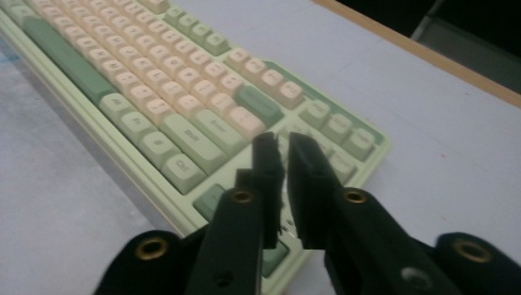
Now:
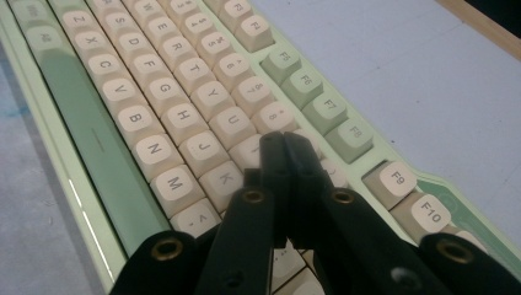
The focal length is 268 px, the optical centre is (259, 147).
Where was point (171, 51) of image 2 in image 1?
[106, 14]
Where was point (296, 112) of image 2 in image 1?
[185, 36]
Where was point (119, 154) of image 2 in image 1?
[80, 57]
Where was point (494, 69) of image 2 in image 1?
[333, 25]
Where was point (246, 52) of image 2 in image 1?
[154, 14]
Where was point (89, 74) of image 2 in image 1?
[55, 29]
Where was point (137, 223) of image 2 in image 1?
[93, 80]
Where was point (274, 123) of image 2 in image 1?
[170, 39]
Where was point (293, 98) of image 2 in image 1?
[182, 31]
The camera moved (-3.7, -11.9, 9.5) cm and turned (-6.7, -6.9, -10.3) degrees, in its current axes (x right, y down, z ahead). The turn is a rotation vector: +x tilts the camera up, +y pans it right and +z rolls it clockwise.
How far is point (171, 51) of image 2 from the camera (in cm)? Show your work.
In image 1: (106, 14)
Lens distortion: small
Corrected for the turn = (106, 14) rotated by (6.7, 6.9, 10.3) degrees = (166, -42)
Disparity in y = -42 - 51 = -93 px
Pixels from centre = -42 - 147 = -189 px
Depth = (focal length * move down - pixels from centre * move ahead) / disparity = (268 * (-11.9) - (-189) * 9.5) / (-93) = (-3189.2 - (-1795.5)) / (-93) = -1393.7 / (-93) = 15.0 cm
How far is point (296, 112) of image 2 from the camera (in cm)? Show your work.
In image 1: (185, 36)
Lens distortion: small
Corrected for the turn = (185, 36) rotated by (6.7, 6.9, 10.3) degrees = (240, -9)
Disparity in y = -9 - 112 = -121 px
Pixels from centre = -9 - 147 = -156 px
Depth = (focal length * move down - pixels from centre * move ahead) / disparity = (268 * (-11.9) - (-156) * 9.5) / (-121) = (-3189.2 - (-1482)) / (-121) = -1707.2 / (-121) = 14.1 cm
